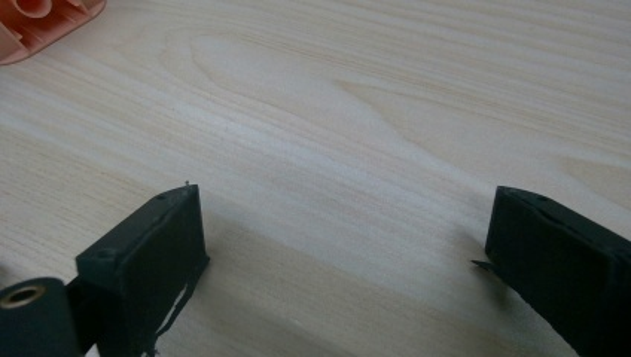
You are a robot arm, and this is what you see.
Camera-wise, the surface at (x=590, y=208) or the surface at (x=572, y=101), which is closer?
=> The surface at (x=590, y=208) is closer.
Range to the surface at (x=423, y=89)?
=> It's 13.0 cm away.
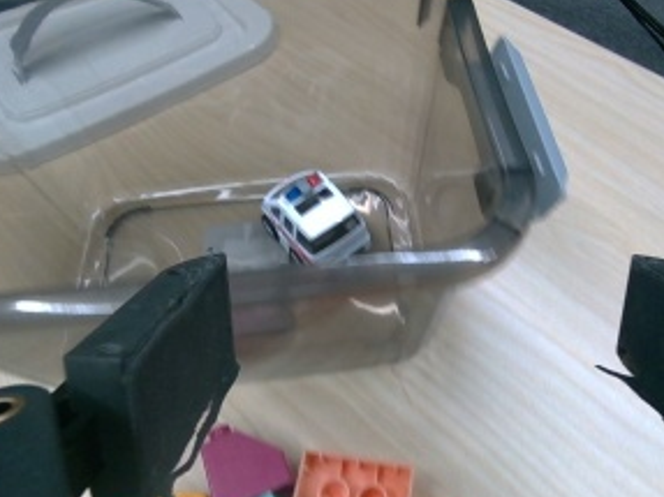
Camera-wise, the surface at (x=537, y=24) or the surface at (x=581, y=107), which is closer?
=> The surface at (x=581, y=107) is closer.
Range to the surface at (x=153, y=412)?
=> It's 6.9 cm away.
